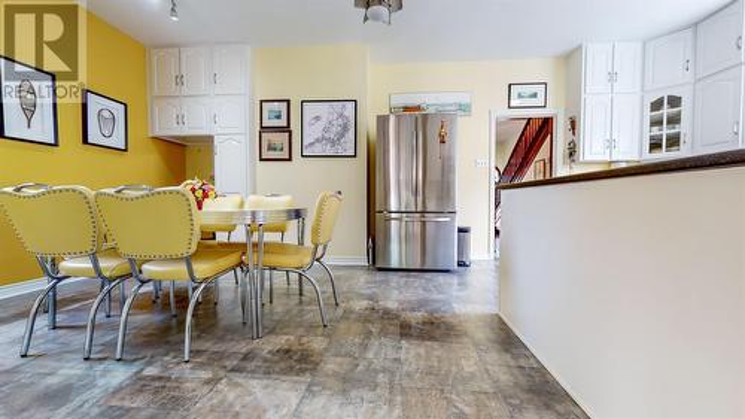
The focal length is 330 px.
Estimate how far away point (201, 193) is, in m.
2.166
